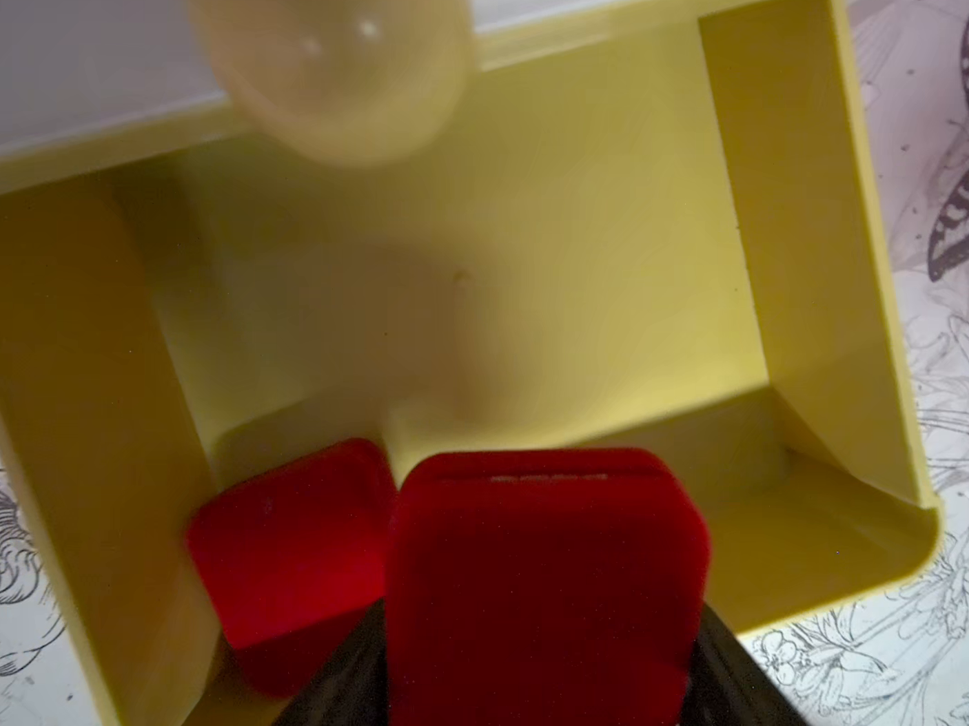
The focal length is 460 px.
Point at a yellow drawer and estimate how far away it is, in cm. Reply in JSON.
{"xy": [612, 273], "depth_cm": 15.6}
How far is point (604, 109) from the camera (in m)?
0.15
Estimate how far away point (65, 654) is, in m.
0.15
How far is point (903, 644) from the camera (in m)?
0.18
